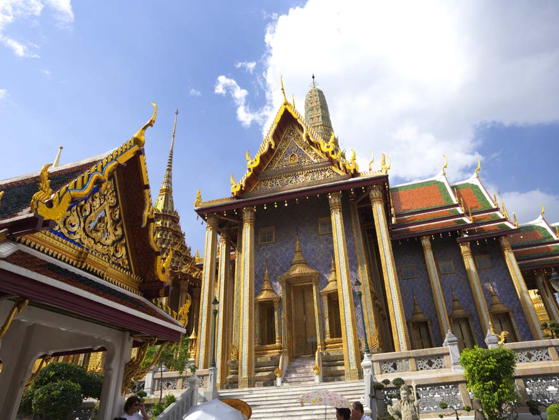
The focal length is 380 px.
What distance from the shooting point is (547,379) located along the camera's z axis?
7.91 metres

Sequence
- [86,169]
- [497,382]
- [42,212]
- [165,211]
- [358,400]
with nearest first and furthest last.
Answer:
1. [42,212]
2. [86,169]
3. [497,382]
4. [358,400]
5. [165,211]

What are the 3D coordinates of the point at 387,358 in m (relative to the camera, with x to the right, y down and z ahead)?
(2.78, 3.82, 9.60)

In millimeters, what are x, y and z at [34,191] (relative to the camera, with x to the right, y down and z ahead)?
(-2531, -196, 3965)

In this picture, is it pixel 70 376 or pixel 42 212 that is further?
pixel 70 376

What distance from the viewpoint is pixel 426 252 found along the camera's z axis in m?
17.6

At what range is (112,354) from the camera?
4.08 metres

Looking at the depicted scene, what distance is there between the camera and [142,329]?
3.73m

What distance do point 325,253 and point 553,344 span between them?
7.80 m

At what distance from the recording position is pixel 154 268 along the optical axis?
467 cm

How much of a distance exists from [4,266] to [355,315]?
11.5 meters

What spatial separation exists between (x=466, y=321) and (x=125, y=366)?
16.3 metres

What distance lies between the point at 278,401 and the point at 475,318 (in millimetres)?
11150

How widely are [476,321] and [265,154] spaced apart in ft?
38.9

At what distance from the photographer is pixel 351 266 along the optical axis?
1395 cm

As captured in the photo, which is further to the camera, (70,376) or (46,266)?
(70,376)

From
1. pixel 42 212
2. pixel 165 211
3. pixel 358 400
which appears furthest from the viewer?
pixel 165 211

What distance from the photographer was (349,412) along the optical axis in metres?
4.47

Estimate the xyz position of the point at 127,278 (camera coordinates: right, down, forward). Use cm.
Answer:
(-178, 81, 448)

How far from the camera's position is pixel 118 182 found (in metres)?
4.57

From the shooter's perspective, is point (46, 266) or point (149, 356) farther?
point (149, 356)

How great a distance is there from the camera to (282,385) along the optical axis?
11223 mm

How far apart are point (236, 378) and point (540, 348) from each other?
904 cm
